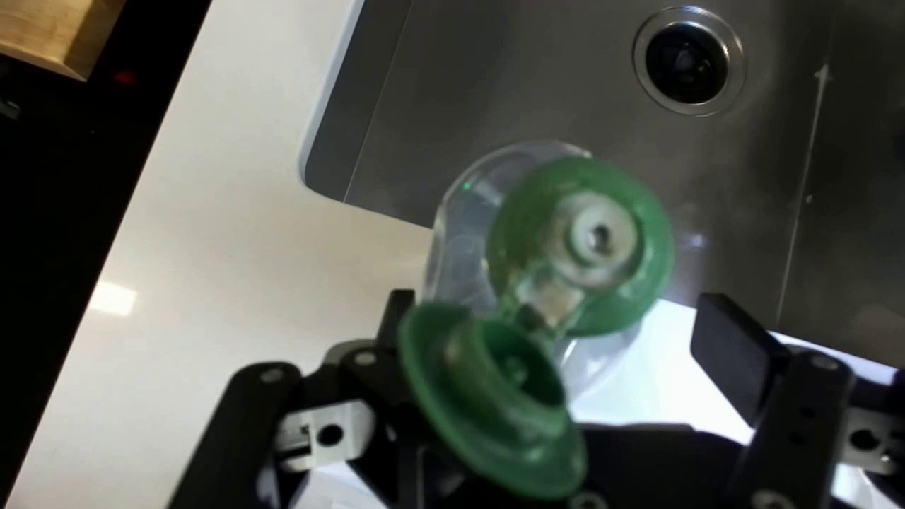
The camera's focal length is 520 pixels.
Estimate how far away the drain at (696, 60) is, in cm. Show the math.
Actual size: about 11.7 cm
Opposite edges: (634, 60), (743, 60)
Apparent size = 743 - 634 = 109 px
Depth = focal length * actual size / apparent size = 520 * 11.7 / 109 = 55.8 cm
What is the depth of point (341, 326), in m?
0.294
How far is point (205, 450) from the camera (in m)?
0.087
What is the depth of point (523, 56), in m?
0.514
